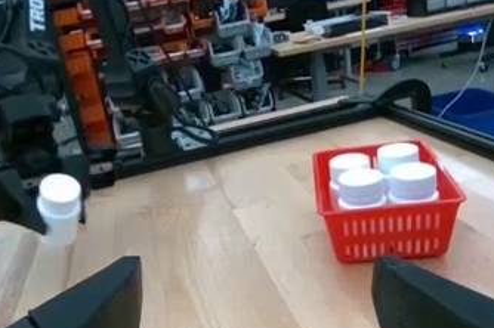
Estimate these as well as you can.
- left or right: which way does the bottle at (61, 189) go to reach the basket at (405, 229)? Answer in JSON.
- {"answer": "right"}
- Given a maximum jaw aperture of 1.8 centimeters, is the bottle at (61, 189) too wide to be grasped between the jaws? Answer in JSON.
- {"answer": true}
